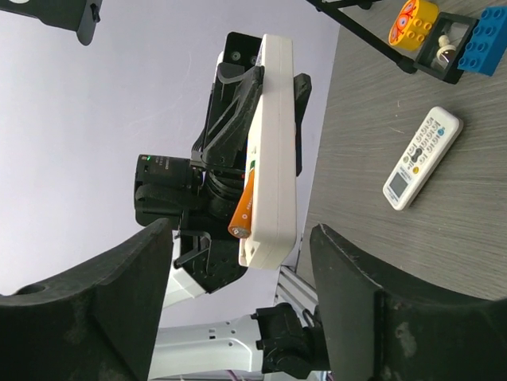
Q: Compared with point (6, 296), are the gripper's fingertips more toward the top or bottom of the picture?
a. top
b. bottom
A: a. top
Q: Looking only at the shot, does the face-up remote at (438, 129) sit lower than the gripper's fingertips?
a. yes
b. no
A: b. no
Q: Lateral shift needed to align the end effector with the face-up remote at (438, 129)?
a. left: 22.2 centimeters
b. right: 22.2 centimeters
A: b. right: 22.2 centimeters
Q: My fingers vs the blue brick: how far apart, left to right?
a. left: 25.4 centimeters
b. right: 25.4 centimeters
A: b. right: 25.4 centimeters
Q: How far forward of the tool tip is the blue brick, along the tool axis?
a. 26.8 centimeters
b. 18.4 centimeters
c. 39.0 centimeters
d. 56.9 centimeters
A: a. 26.8 centimeters
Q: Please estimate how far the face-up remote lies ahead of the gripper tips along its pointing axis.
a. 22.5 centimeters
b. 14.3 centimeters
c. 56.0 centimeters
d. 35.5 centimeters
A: a. 22.5 centimeters
